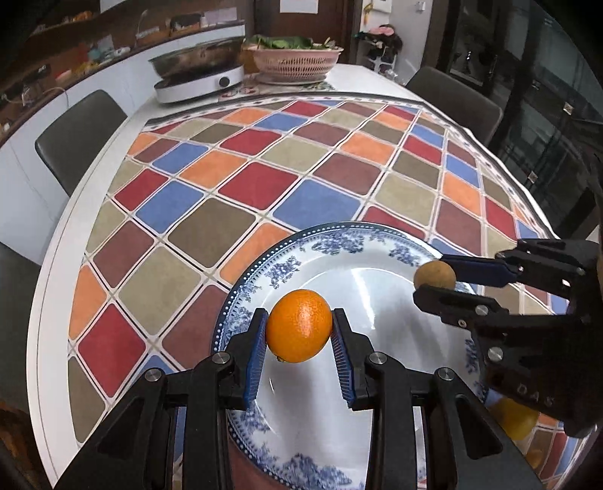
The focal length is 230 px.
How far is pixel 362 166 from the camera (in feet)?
0.885

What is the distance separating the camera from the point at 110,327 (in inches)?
5.92

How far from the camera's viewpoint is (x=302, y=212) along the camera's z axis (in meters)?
0.223

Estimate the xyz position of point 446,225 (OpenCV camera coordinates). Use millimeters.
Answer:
(166, -35, 222)

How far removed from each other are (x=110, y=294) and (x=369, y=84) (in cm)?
77.6

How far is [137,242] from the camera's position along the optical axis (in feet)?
0.658

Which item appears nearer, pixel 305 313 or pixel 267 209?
pixel 305 313

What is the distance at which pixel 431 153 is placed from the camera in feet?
1.017

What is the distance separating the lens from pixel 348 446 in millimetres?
111

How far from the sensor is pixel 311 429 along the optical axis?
0.119 metres

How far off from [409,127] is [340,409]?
0.458 metres

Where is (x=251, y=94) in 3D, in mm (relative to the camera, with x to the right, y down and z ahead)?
(-111, -376, 433)

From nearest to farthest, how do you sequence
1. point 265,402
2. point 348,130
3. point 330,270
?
point 265,402, point 330,270, point 348,130

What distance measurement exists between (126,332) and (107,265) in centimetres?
8.6

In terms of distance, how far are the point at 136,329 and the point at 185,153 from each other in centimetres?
25.4

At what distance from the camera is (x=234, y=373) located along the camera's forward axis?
0.072m

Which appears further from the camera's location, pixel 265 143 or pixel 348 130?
pixel 348 130

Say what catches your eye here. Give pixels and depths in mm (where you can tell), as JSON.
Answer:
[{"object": "pan", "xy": [198, 58]}, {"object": "checked cloth", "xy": [264, 181], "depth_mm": 248}, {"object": "brown fruit", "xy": [434, 275], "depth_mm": 123}, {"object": "blue-and-white plate", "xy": [339, 241], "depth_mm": 191}, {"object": "yellow fruit", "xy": [514, 417]}]
